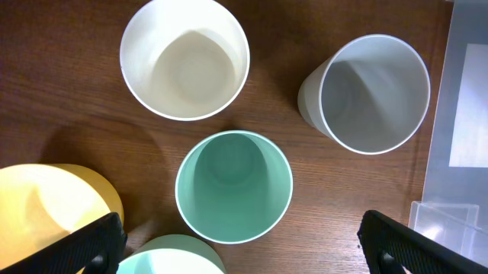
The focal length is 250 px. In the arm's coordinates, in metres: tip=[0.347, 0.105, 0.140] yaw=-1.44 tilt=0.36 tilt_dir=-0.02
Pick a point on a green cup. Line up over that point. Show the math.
Green cup: at (234, 187)
Going straight down, the gripper lands at: (235, 157)
Error right in the image ≈ -0.001 m
Error up in the image ≈ -0.030 m
Image right, in the arm's axes = (cos(yaw), sin(yaw)) = (cos(-1.44), sin(-1.44)) = (0.130, -0.991)
Image up, in the arm's axes = (-sin(yaw), cos(yaw)) = (0.991, 0.130)
Move = error right × image right + error up × image up = -0.001 × (0.130, -0.991) + (-0.030) × (0.991, 0.130) = (-0.030, -0.003) m
Target = tip + move = (0.347, 0.105) + (-0.030, -0.003) = (0.317, 0.102) m
Length of the move = √((-0.030)² + (-0.003)²) = 0.030 m
Lined up already (within 0.02 m)? 0.030 ≥ 0.02, so no
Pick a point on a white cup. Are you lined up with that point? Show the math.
White cup: at (364, 92)
Going straight down, the gripper lands at: (235, 157)
Error right in the image ≈ 0.117 m
Error up in the image ≈ 0.062 m
Image right, in the arm's axes = (cos(yaw), sin(yaw)) = (cos(-1.44), sin(-1.44)) = (0.130, -0.991)
Image up, in the arm's axes = (-sin(yaw), cos(yaw)) = (0.991, 0.130)
Move = error right × image right + error up × image up = 0.117 × (0.130, -0.991) + 0.062 × (0.991, 0.130) = (0.077, -0.108) m
Target = tip + move = (0.347, 0.105) + (0.077, -0.108) = (0.424, -0.003) m
Length of the move = √(0.077² + (-0.108)²) = 0.133 m
Lined up (within 0.02 m)? 0.133 ≥ 0.02, so no
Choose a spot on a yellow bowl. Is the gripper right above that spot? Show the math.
Yellow bowl: at (56, 196)
Going straight down, the gripper lands at: (235, 157)
Error right in the image ≈ -0.171 m
Error up in the image ≈ -0.038 m
Image right, in the arm's axes = (cos(yaw), sin(yaw)) = (cos(-1.44), sin(-1.44)) = (0.130, -0.991)
Image up, in the arm's axes = (-sin(yaw), cos(yaw)) = (0.991, 0.130)
Move = error right × image right + error up × image up = -0.171 × (0.130, -0.991) + (-0.038) × (0.991, 0.130) = (-0.060, 0.165) m
Target = tip + move = (0.347, 0.105) + (-0.060, 0.165) = (0.287, 0.270) m
Length of the move = √((-0.060)² + 0.165²) = 0.176 m
Lined up (within 0.02 m)? 0.176 ≥ 0.02, so no
